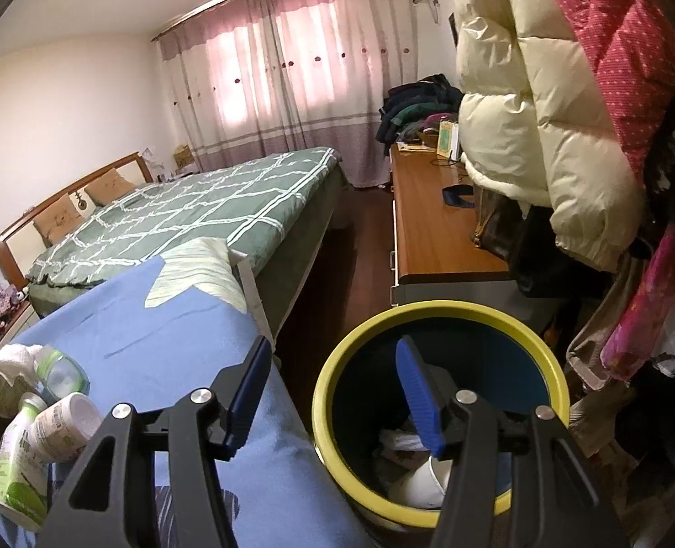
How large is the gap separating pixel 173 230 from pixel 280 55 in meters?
2.319

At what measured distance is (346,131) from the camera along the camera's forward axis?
100.60 inches

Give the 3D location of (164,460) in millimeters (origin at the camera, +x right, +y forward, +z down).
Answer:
(-119, 134, 130)

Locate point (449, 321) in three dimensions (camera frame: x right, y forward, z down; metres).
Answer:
(0.126, 0.297, 0.054)

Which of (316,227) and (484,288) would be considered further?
(316,227)

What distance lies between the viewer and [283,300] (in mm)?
1037

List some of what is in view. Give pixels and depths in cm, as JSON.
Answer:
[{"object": "yellow-rimmed blue bin", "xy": [441, 312], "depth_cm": 29.6}, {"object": "white cup", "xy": [423, 481], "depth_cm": 26.2}, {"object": "wooden desk", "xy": [432, 230], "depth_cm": 70.7}]

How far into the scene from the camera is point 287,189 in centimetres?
120.5

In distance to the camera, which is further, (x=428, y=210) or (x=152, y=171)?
(x=152, y=171)

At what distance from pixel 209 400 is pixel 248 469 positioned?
10.8 centimetres

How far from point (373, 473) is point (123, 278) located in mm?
460

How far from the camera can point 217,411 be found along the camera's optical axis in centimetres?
6.9

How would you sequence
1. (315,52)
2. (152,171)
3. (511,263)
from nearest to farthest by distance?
(511,263) < (315,52) < (152,171)

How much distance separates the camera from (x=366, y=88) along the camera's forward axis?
89.85 inches

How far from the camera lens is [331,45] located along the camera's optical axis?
2087 mm

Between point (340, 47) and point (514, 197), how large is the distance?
2814 millimetres

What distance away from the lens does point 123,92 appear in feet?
6.225

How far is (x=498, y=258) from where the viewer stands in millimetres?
555
